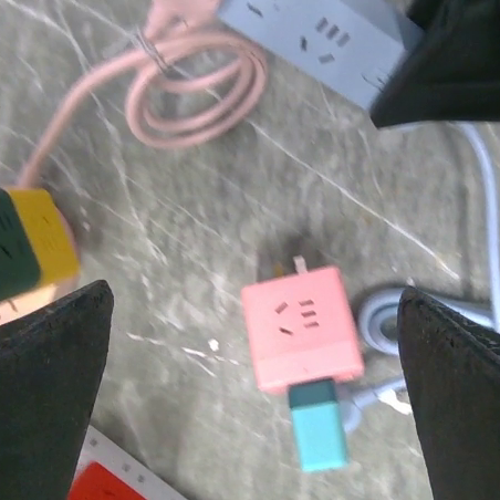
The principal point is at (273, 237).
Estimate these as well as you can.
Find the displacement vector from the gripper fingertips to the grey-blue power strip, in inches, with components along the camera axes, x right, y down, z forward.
(1.0, -4.6, 2.7)
